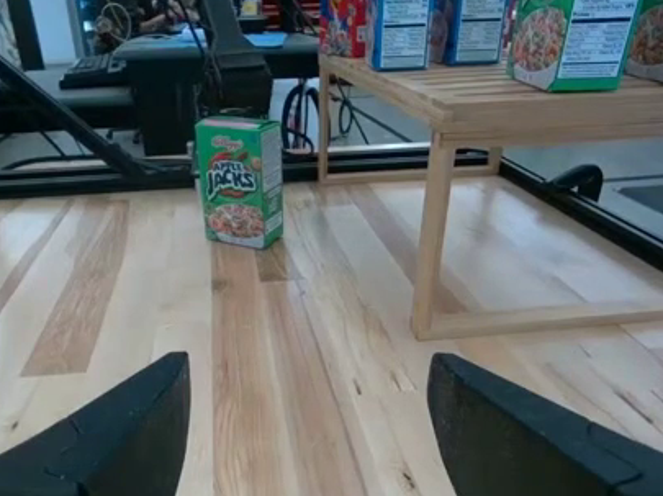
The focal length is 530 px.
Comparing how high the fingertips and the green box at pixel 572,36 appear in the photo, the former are lower.
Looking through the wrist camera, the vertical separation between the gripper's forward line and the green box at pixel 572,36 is 86 mm up.
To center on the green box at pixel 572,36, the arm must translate right.
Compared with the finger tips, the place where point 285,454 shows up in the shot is lower.
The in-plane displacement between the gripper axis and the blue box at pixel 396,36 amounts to 98 mm to the right and 97 mm up.
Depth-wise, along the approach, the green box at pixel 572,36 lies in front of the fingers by 246 mm.
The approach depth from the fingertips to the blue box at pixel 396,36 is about 383 mm.
